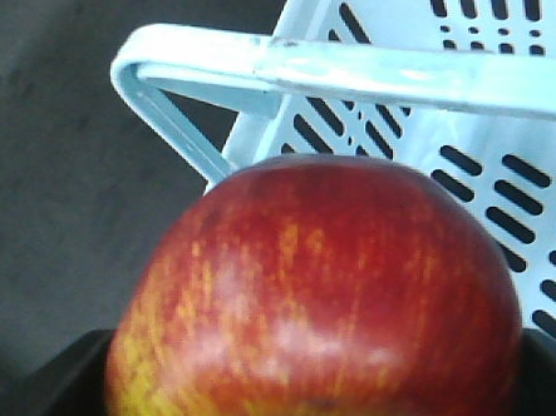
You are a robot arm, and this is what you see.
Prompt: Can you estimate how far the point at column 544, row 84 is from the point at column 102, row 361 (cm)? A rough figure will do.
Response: 11 cm

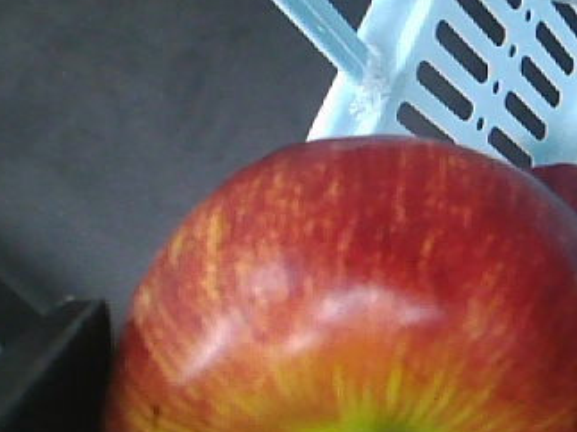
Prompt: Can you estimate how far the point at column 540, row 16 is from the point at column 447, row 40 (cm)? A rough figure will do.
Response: 6 cm

